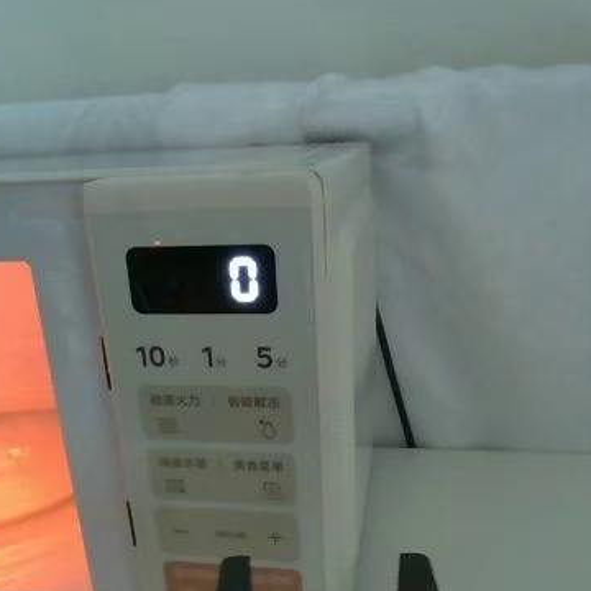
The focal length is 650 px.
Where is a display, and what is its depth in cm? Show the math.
Pixel: (174, 279)
Edges: (130, 279), (274, 279)
Size in the image = 274 - 130 = 144 px
Physical size: about 5.1 cm
Distance from the camera = focal length * physical size / size in the image = 650 * 5.1 / 144 = 23.0 cm
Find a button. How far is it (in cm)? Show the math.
Pixel: (189, 532)
Edges: (158, 528), (298, 539)
Size in the image = sqrt((298 - 158)^2 + (539 - 528)^2) = 140 px
Physical size: about 5.7 cm
Distance from the camera = focal length * physical size / size in the image = 650 * 5.7 / 140 = 26.5 cm
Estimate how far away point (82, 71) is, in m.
0.561
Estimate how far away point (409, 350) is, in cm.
52.7
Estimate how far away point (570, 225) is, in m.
0.463
